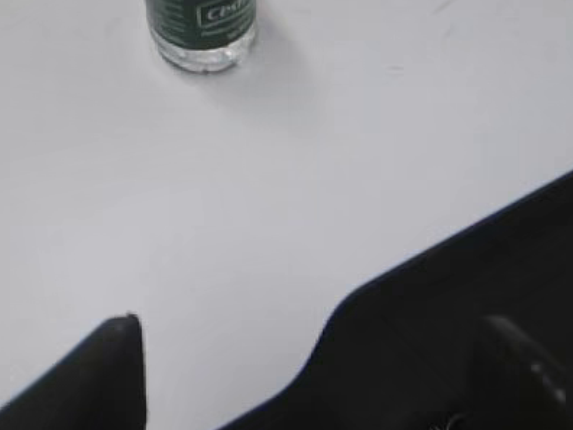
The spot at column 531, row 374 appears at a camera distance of 97 millimeters.
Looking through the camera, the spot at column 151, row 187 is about 356 millimeters away.
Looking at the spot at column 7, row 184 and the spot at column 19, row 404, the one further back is the spot at column 7, row 184.
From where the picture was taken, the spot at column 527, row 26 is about 402 millimeters away.
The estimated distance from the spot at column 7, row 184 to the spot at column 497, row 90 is 260 millimeters.
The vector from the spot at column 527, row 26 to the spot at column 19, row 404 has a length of 378 millimeters.
